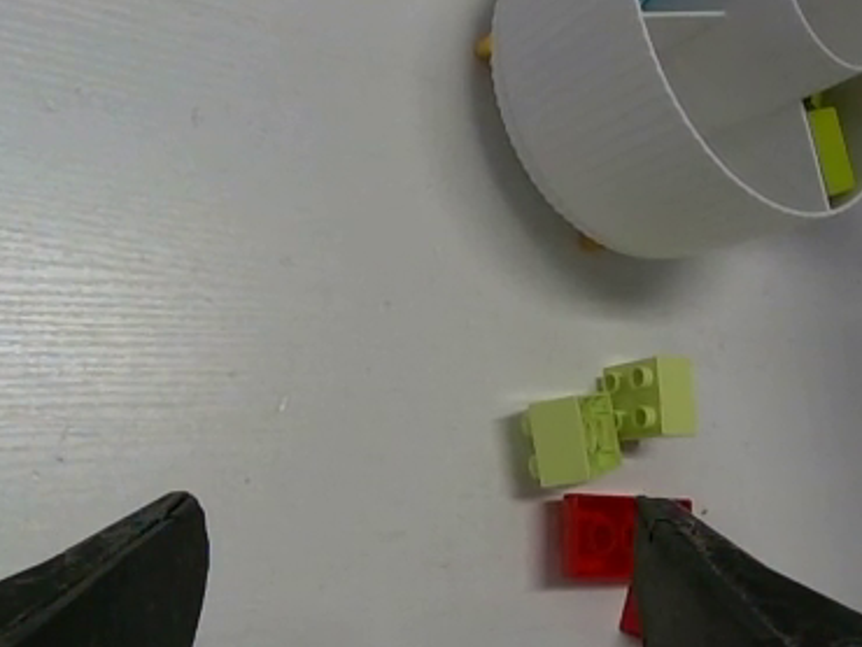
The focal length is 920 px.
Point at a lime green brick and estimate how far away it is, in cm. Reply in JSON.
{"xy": [835, 166], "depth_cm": 33.7}
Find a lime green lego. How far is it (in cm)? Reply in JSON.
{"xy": [648, 392], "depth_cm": 36.3}
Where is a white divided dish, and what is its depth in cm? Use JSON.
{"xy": [655, 124], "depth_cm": 29.1}
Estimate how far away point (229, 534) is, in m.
0.29
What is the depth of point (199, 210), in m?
0.29
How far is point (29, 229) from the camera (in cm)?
26.5
